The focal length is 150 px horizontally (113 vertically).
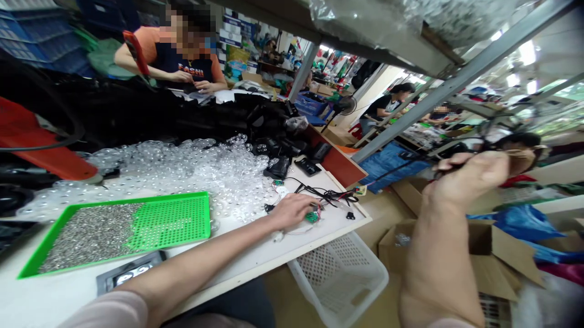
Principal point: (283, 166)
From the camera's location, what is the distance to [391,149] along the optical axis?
1.713 m

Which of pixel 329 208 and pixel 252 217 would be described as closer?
pixel 252 217

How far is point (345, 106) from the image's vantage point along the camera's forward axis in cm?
178.9

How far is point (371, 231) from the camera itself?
1488mm

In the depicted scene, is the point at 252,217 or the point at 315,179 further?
the point at 315,179

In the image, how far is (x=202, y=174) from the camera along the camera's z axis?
1.384ft

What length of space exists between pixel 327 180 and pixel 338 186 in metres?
0.056

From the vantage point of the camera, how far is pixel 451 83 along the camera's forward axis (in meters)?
0.348

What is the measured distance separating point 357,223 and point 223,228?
0.417m

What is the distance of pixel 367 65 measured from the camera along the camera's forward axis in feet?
7.330

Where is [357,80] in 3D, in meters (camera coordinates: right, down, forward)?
(1.186, -1.824, 2.320)

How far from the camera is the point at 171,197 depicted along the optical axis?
0.383m

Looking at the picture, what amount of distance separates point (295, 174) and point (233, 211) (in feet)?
0.970

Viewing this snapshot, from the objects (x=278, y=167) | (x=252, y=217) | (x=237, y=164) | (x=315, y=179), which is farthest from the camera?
(x=315, y=179)

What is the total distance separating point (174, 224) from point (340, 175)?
0.597m

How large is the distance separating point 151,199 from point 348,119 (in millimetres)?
3736

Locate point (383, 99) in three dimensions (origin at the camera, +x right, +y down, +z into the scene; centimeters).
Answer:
(167.4, -146.9, 242.9)

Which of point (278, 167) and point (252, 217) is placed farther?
point (278, 167)

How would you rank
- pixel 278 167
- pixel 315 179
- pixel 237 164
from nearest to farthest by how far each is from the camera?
pixel 237 164, pixel 278 167, pixel 315 179

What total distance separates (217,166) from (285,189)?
9.59 inches

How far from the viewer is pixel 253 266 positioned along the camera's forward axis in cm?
32.7

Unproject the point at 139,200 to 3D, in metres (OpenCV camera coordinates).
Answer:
(-0.370, 0.118, 0.371)

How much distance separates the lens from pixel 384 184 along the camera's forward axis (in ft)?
5.536
